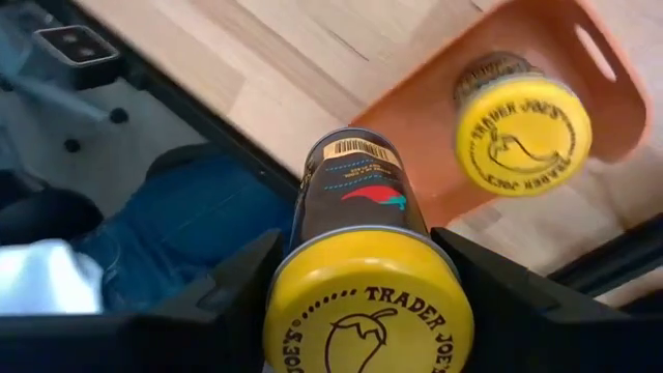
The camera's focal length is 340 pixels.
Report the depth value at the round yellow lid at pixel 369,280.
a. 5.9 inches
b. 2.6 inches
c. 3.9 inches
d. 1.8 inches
b. 2.6 inches

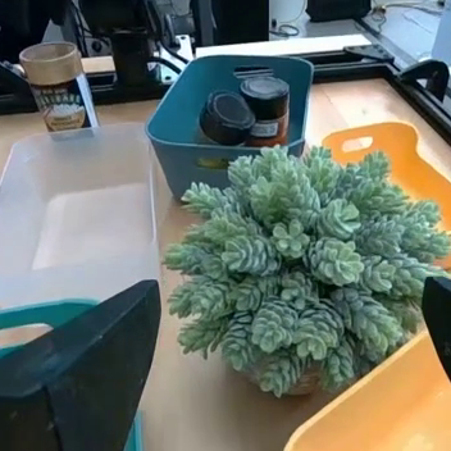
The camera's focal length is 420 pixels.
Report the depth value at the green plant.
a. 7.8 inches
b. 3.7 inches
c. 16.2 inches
a. 7.8 inches

